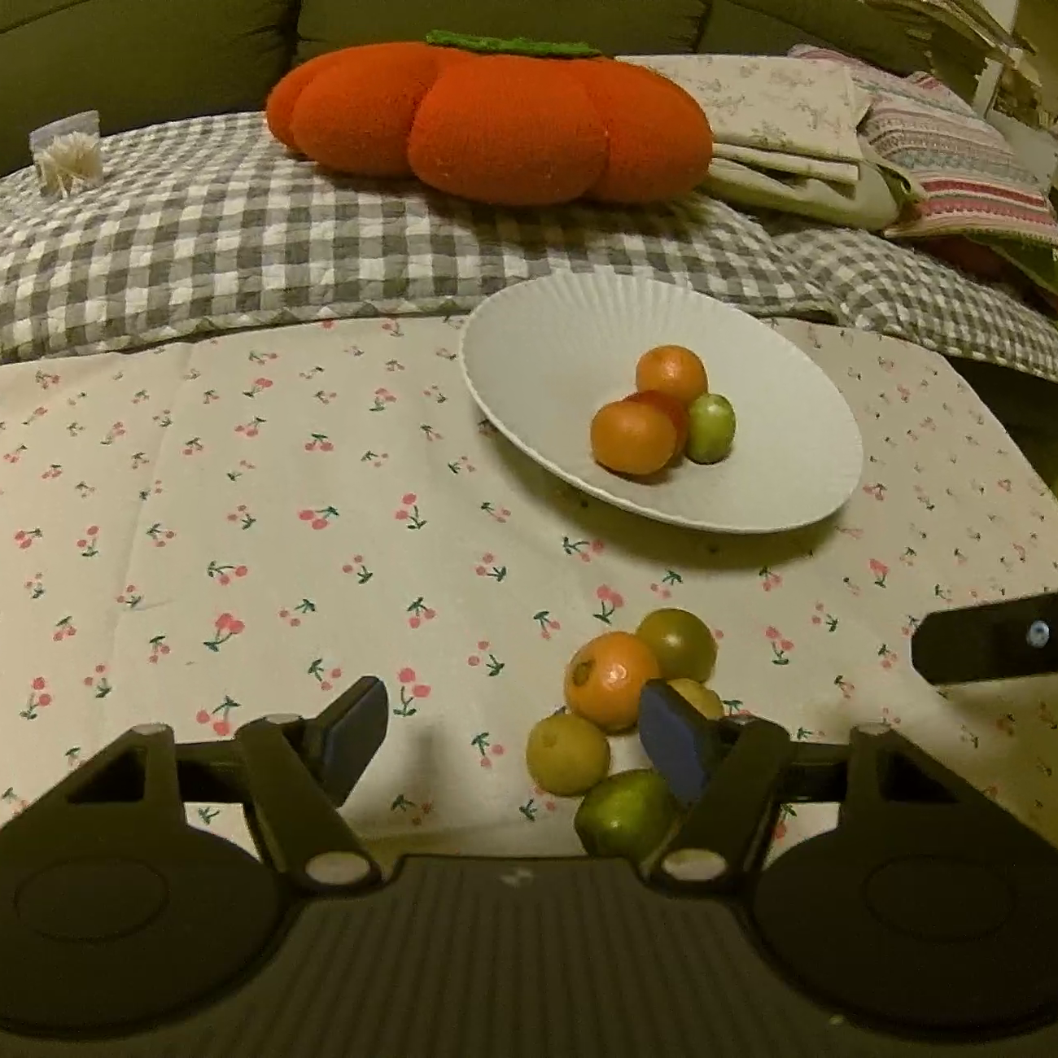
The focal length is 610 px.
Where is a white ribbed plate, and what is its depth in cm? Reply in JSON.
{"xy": [553, 347], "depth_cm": 32.6}
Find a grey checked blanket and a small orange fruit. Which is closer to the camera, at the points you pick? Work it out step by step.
Grey checked blanket: at (208, 229), depth ≈ 32.2 cm
Small orange fruit: at (606, 674), depth ≈ 19.4 cm
Depths: 19.4 < 32.2
Closer to the camera: small orange fruit
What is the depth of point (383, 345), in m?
0.343
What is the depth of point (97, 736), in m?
0.178
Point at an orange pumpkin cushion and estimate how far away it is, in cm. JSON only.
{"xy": [503, 130], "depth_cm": 31.1}
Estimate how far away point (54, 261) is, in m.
0.290
